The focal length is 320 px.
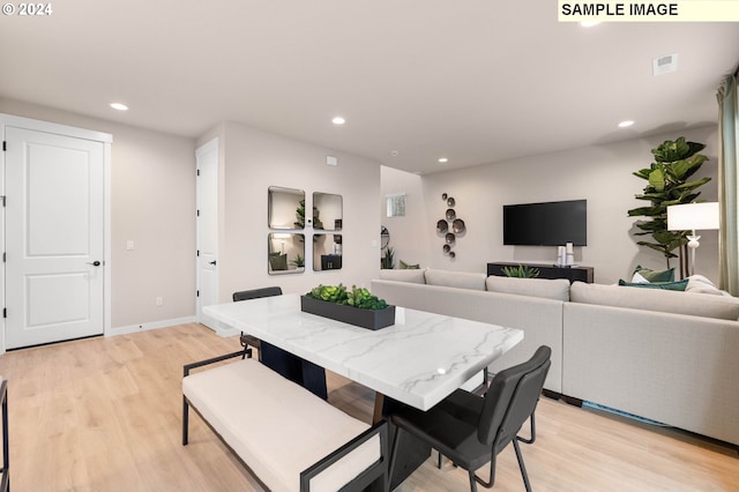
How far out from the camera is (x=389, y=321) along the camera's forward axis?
5.38 feet

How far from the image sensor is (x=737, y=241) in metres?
2.55

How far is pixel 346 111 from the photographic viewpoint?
354 cm

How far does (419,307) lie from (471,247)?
3674 millimetres

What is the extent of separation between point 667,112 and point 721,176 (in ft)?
3.86

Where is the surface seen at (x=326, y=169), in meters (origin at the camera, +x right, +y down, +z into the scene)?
(-0.66, -1.17, 4.93)

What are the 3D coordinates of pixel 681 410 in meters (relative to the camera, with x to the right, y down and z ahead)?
(1.81, 0.96, 1.88)

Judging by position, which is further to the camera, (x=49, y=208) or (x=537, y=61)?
(x=49, y=208)

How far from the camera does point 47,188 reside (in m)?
3.46

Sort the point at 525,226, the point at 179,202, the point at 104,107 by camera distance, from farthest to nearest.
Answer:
1. the point at 525,226
2. the point at 179,202
3. the point at 104,107

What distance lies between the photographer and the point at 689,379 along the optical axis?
1.85m

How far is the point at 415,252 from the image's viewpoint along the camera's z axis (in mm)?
7117

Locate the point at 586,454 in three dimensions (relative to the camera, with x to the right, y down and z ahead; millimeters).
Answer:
(1179, 1135, 1762)

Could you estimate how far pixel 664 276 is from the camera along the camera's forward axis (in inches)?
117

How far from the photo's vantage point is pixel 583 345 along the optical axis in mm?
2180

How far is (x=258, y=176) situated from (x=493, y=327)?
3.44m

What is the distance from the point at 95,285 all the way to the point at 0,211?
1.08m

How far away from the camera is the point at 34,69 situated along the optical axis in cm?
265

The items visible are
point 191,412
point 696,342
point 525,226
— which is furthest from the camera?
point 525,226

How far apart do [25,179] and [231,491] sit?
12.7ft

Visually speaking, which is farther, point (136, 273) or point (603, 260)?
point (603, 260)

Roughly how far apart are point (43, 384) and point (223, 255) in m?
1.80

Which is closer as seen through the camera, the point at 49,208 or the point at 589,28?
the point at 589,28
